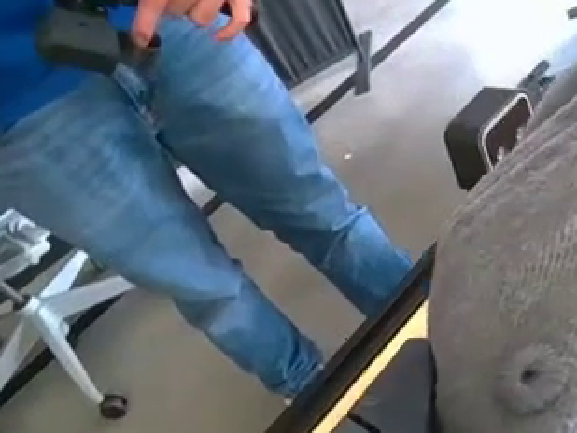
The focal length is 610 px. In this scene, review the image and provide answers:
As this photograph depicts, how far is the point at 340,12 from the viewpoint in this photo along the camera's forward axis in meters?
2.285

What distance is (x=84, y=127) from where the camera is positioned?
2.400 feet

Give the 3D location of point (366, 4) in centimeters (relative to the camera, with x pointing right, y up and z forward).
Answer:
(35.6, 92.9, 268.0)

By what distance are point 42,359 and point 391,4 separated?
6.204 ft

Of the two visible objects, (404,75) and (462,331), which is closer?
(462,331)

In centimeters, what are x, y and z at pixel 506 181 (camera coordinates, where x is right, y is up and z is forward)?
(3.3, 0.5, 8.8)

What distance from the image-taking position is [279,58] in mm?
2292

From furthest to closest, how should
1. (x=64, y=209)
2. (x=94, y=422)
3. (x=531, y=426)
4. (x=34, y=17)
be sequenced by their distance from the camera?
(x=94, y=422), (x=64, y=209), (x=34, y=17), (x=531, y=426)

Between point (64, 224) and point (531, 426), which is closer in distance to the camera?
point (531, 426)

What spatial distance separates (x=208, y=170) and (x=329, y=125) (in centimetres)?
125.9

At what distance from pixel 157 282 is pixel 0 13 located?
0.448 m

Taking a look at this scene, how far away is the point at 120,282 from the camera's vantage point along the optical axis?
1.863 meters

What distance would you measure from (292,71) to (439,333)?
7.597 ft

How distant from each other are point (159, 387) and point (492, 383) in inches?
62.95

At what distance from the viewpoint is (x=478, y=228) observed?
0.087 metres

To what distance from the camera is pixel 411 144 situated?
1.803m

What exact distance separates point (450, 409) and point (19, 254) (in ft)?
5.089

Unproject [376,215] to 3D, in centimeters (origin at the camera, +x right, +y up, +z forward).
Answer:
(24.6, 0.2, 163.8)

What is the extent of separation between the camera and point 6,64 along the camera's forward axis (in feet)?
2.073

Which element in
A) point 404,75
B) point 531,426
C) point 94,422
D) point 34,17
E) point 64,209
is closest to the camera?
point 531,426

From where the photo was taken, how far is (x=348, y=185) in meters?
1.795

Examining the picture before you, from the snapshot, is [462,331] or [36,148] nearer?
[462,331]

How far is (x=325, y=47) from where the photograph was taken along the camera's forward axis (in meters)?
2.331
